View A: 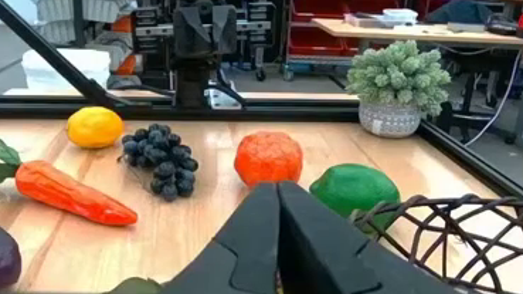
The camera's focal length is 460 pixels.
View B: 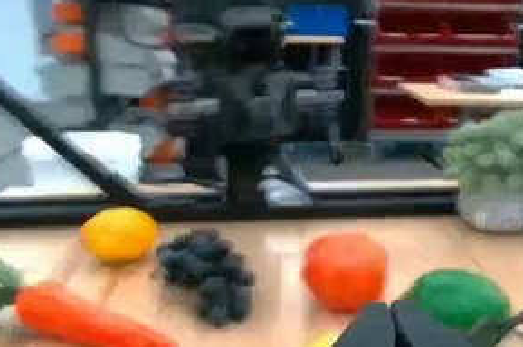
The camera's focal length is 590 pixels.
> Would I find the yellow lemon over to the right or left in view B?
left
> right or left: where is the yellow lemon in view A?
left
